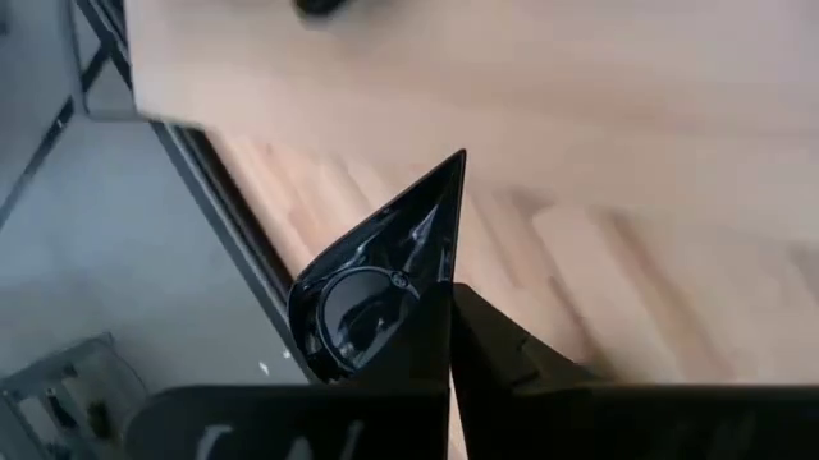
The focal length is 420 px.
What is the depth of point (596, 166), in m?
0.166
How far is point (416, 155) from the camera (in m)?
0.197
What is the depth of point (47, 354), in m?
2.416
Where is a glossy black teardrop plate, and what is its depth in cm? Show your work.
Location: (360, 288)
Edges: (299, 351), (461, 194)
Size in pixels = √((461 - 299)² + (351 - 194)²) = 226 px
Physical size ≈ 6.9 cm
Distance = focal length · physical size / size in pixels = 420 · 6.9 / 226 = 12.8 cm
